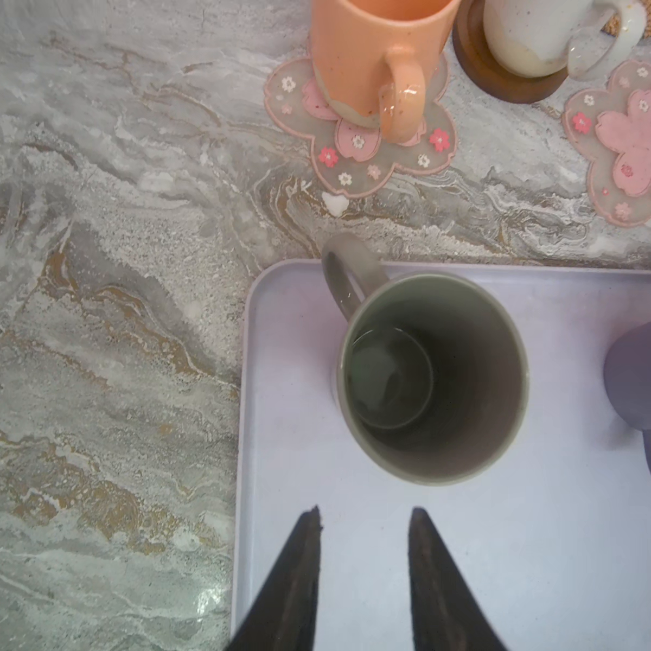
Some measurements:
- gripper axis vs the grey cup @ column 432, row 377: inside 3.5 centimetres?
= Nope.
- Measured only along the gripper's pointing direction, how far away from the fingertips is the grey cup @ column 432, row 377 in cm? A rough figure will do. Digits only.
= 15
